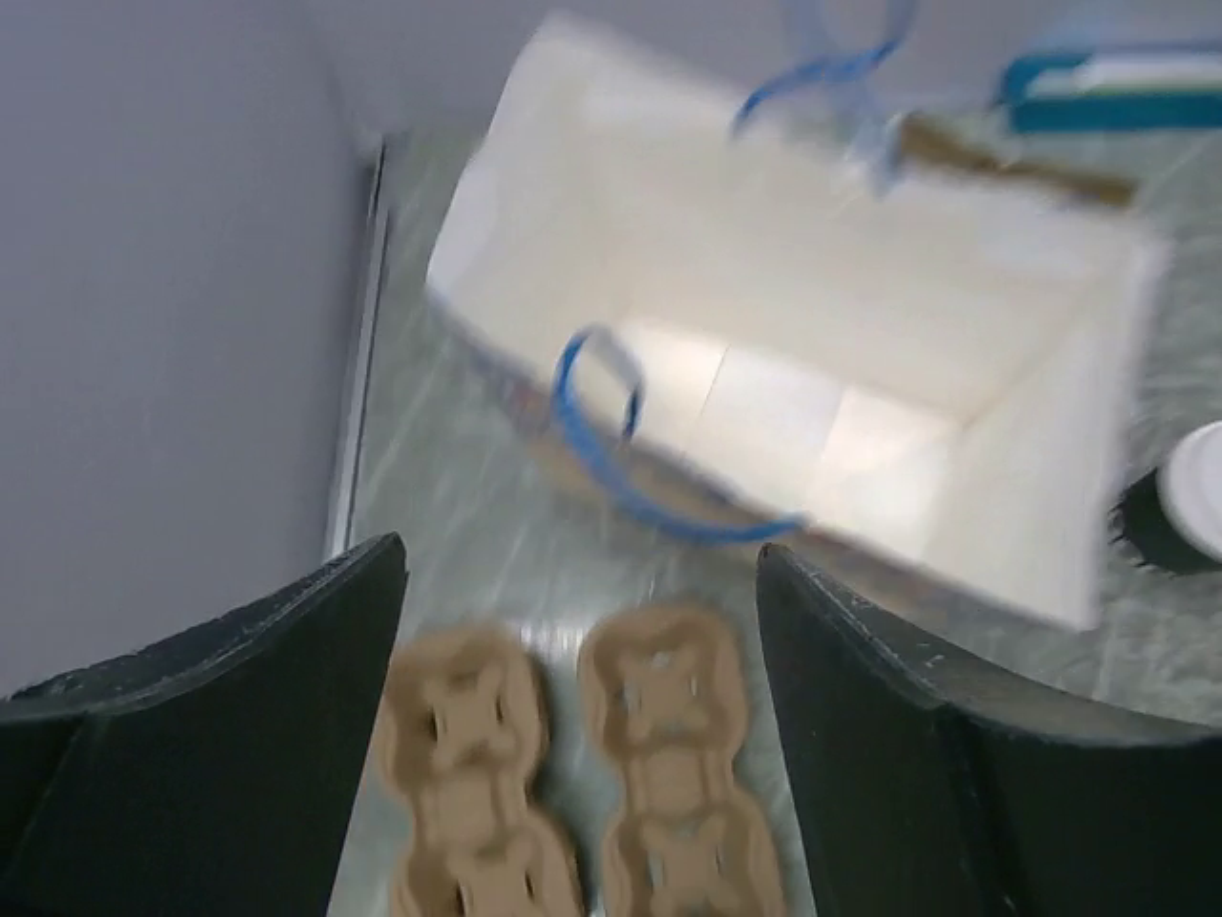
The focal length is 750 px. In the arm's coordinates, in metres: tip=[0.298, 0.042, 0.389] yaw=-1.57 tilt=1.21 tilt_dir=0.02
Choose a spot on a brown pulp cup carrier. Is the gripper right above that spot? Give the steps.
Brown pulp cup carrier: pixel (690, 849)
Going straight down, the gripper lands at: (627, 667)
Offset right in the picture ≈ 0.040 m
Offset up in the picture ≈ -0.108 m
Picture right, in the arm's axes = (cos(yaw), sin(yaw)) = (cos(-1.57), sin(-1.57)) = (0.001, -1.000)
Picture up, in the arm's axes = (-sin(yaw), cos(yaw)) = (1.000, 0.001)
Move = offset right × picture right + offset up × picture up = 0.040 × (0.001, -1.000) + (-0.108) × (1.000, 0.001) = (-0.108, -0.040) m
New position = tip + move = (0.298, 0.042) + (-0.108, -0.040) = (0.190, 0.002) m
Length of the move = √((-0.108)² + (-0.040)²) = 0.115 m
Lined up (within 0.02 m)? 0.115 ≥ 0.02, so no
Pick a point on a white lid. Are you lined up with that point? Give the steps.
White lid: pixel (1190, 478)
Going straight down, the gripper lands at: (627, 667)
Offset right in the picture ≈ 0.327 m
Offset up in the picture ≈ 0.104 m
Picture right, in the arm's axes = (cos(yaw), sin(yaw)) = (cos(-1.57), sin(-1.57)) = (0.001, -1.000)
Picture up, in the arm's axes = (-sin(yaw), cos(yaw)) = (1.000, 0.001)
Move = offset right × picture right + offset up × picture up = 0.327 × (0.001, -1.000) + 0.104 × (1.000, 0.001) = (0.104, -0.327) m
New position = tip + move = (0.298, 0.042) + (0.104, -0.327) = (0.402, -0.285) m
Length of the move = √(0.104² + (-0.327)²) = 0.343 m
Lined up (within 0.02 m)? 0.343 ≥ 0.02, so no
